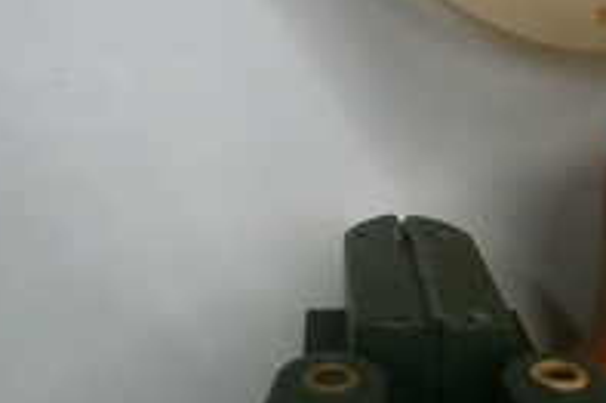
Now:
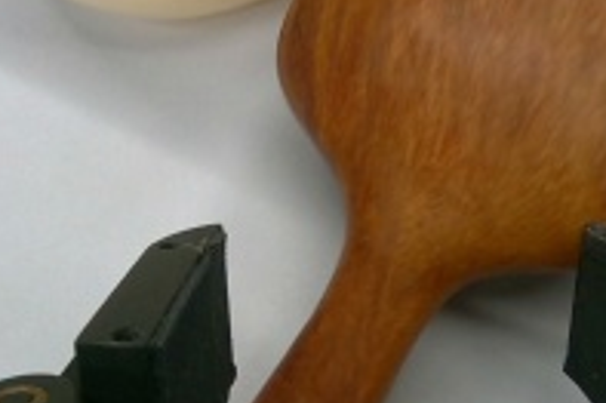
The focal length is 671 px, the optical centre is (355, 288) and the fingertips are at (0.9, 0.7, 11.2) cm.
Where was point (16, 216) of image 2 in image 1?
[151, 110]
